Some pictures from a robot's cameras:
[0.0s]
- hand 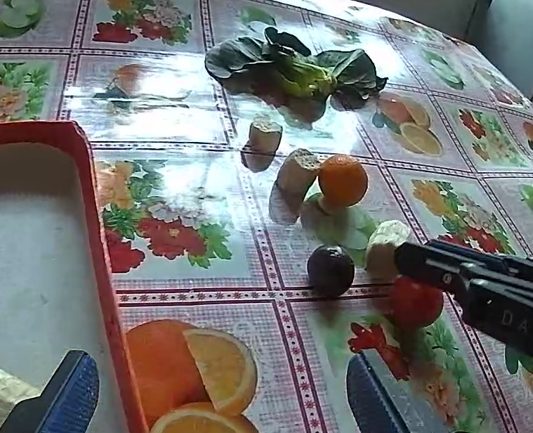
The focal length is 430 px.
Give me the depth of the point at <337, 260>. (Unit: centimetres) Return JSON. {"answer_cm": 23}
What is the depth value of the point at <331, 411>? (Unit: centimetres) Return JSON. {"answer_cm": 19}
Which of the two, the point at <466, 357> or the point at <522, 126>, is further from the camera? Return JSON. {"answer": "point at <522, 126>"}
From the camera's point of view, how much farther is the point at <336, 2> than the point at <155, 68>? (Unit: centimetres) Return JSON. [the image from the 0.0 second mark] {"answer_cm": 18}
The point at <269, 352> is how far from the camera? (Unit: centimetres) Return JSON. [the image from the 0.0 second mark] {"answer_cm": 20}
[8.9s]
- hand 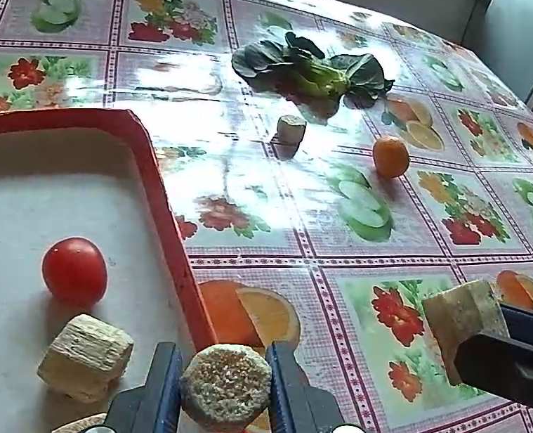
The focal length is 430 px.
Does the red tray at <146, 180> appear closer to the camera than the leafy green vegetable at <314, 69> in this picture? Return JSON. {"answer": true}
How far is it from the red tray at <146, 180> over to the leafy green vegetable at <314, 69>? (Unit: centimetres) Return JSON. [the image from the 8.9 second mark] {"answer_cm": 23}
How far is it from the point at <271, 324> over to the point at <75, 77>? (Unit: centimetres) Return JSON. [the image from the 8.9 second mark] {"answer_cm": 27}
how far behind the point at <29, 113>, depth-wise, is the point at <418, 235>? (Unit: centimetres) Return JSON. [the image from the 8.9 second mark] {"answer_cm": 8}
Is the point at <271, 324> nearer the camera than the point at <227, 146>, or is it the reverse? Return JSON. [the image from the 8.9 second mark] {"answer": "point at <271, 324>"}
